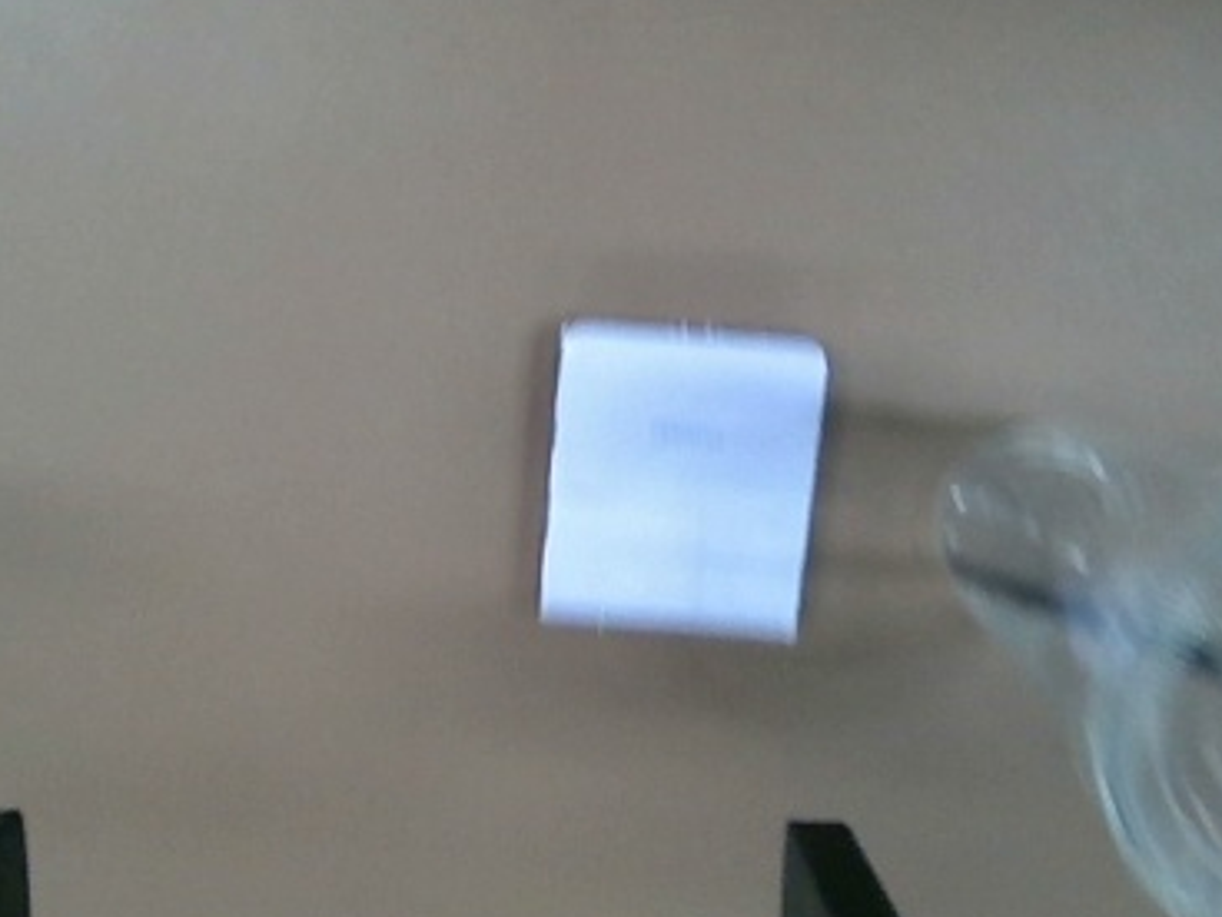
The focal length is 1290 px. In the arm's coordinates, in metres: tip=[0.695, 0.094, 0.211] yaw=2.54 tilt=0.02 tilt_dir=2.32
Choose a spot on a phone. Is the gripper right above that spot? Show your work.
Phone: pixel (679, 480)
Where the gripper would land: (443, 499)
Gap right in the image ≈ 0.068 m
Gap up in the image ≈ 0.008 m
Image right, in the arm's axes = (cos(yaw), sin(yaw)) = (cos(2.54), sin(2.54)) = (-0.824, 0.566)
Image up, in the arm's axes = (-sin(yaw), cos(yaw)) = (-0.566, -0.824)
Move = gap right × image right + gap up × image up = 0.068 × (-0.824, 0.566) + 0.008 × (-0.566, -0.824) = (-0.061, 0.032) m
Goal = tip + move = (0.695, 0.094) + (-0.061, 0.032) = (0.634, 0.126) m
Length of the move = √((-0.061)² + 0.032²) = 0.069 m
Lined up (within 0.02 m)? 0.069 ≥ 0.02, so no
